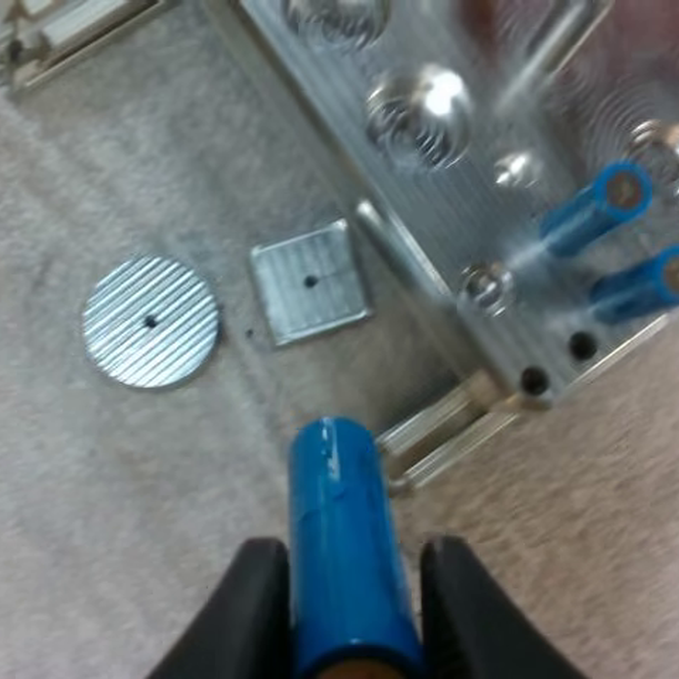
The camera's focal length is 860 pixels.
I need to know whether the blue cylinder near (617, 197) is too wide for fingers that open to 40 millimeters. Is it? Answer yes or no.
no
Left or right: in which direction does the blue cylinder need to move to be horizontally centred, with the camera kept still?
left
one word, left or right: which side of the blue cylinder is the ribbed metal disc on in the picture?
left
